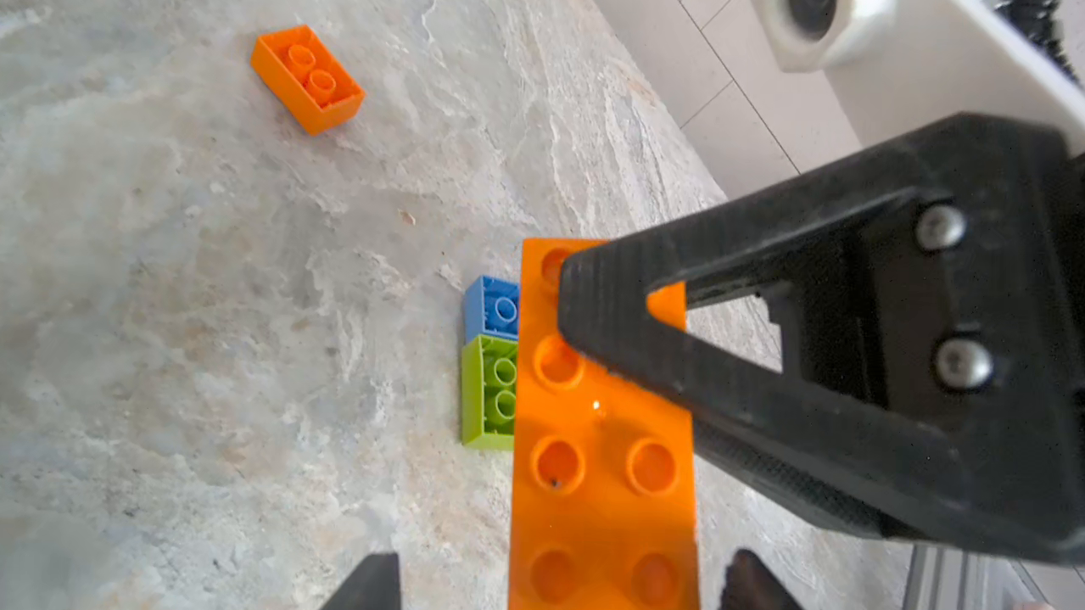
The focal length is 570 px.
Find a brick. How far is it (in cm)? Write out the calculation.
Position in the image: (603, 506)
Edges: (512, 442), (691, 432)
Apparent size = sqrt((691 - 512)^2 + (442 - 432)^2) = 179 px
Physical size ≈ 3.1 cm
Depth = focal length * physical size / apparent size = 570 * 3.1 / 179 = 9.9 cm
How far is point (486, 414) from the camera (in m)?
0.271
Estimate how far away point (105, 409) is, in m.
0.201
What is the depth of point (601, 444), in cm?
9.8
